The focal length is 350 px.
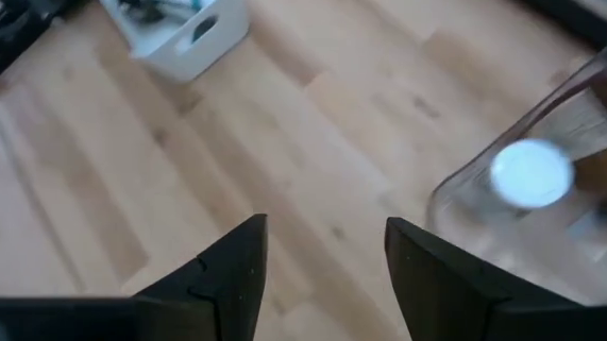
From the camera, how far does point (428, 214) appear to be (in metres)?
0.342

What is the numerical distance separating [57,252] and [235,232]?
0.465 m

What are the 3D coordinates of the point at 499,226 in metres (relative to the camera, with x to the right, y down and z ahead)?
(0.183, 0.053, 0.325)

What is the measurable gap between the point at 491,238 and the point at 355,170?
0.143 meters

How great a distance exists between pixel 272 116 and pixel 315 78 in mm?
66

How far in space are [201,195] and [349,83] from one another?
21.4cm

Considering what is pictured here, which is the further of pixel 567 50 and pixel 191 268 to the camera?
pixel 567 50

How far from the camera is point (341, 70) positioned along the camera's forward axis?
1.295 ft

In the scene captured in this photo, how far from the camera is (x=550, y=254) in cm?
31.2

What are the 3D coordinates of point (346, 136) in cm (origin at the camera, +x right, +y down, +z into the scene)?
(4.6, -3.7, 37.8)

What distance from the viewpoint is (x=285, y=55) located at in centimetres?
41.5

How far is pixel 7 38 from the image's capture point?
0.503 meters

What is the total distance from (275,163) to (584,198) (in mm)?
297

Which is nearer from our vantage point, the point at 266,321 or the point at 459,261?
the point at 459,261

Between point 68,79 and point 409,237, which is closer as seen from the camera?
point 409,237

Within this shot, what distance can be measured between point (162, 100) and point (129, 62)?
0.282ft

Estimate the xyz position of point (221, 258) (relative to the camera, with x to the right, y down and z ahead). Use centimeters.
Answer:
(-1.7, 1.9, 7.3)

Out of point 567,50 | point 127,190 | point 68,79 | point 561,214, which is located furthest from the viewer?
point 68,79

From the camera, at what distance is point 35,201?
1.510 ft

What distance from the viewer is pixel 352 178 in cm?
36.7

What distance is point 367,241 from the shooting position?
1.150ft

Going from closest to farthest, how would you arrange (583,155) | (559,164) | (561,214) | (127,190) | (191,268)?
(191,268)
(559,164)
(583,155)
(561,214)
(127,190)

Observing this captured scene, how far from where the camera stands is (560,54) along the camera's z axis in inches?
13.52
